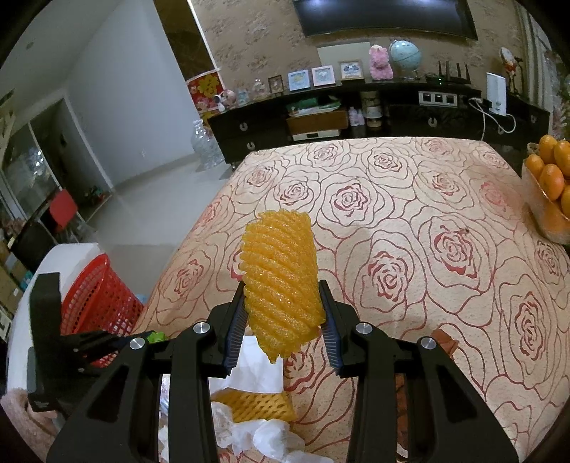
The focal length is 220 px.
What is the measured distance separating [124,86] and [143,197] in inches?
53.14

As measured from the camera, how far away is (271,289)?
0.10 m

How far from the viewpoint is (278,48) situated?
114.6 cm

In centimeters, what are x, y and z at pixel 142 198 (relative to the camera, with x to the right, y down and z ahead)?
(-141.6, -35.9, 187.9)

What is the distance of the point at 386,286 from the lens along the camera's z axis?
19.9 cm

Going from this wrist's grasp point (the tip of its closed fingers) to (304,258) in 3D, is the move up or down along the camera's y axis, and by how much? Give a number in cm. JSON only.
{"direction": "up", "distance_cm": 2.3}

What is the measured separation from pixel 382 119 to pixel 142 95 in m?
2.25

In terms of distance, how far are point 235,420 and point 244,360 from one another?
56 millimetres

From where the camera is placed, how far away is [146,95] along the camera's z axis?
1597 mm

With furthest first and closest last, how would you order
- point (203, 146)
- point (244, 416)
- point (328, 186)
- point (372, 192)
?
point (203, 146) > point (328, 186) > point (372, 192) > point (244, 416)

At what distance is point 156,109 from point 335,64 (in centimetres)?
179.5

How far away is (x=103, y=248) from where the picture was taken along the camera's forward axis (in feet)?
4.78

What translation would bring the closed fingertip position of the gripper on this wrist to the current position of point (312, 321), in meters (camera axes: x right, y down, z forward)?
(0.012, 0.003, -0.036)

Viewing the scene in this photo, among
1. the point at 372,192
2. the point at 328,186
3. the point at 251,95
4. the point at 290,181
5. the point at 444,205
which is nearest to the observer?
the point at 444,205

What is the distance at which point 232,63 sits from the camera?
128.5 centimetres

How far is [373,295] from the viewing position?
0.20 m

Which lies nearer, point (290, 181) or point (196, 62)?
point (290, 181)

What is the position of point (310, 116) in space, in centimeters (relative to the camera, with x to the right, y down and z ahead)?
(15.9, -68.3, 114.5)

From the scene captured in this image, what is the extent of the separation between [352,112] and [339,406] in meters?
1.44

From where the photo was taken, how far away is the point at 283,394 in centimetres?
13.7

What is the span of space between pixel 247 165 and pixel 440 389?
0.53 m

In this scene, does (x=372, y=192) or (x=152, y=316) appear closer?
(x=152, y=316)

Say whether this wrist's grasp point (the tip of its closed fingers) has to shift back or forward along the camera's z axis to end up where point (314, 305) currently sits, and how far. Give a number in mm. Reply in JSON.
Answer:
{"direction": "back", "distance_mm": 30}

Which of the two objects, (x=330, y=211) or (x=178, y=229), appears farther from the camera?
(x=178, y=229)

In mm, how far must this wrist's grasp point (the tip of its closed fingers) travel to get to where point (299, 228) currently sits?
41

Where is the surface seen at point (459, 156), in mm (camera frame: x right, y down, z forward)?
(358, -157, 317)

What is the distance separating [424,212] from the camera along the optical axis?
25.2 cm
